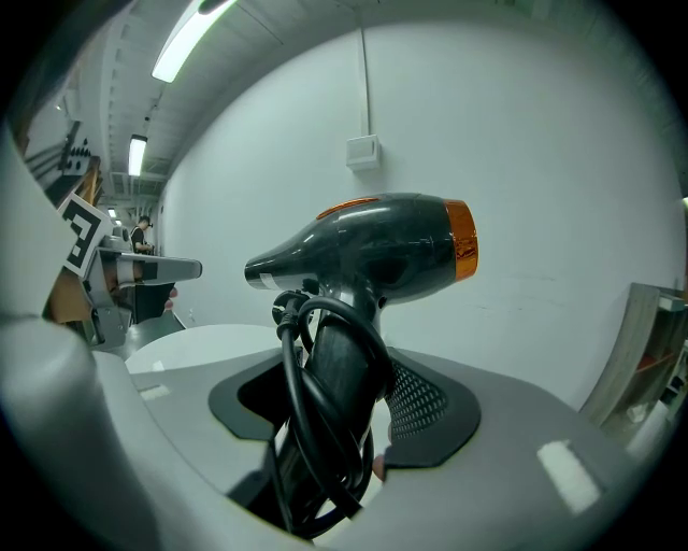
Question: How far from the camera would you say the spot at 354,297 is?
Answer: 4.1 in.

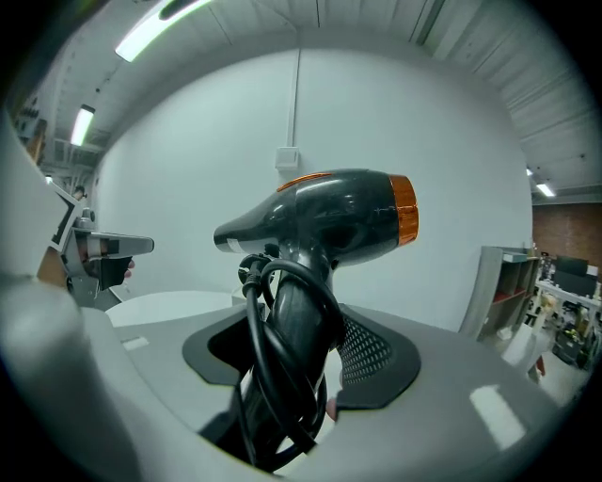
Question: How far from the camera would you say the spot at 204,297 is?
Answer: 21.1 in.

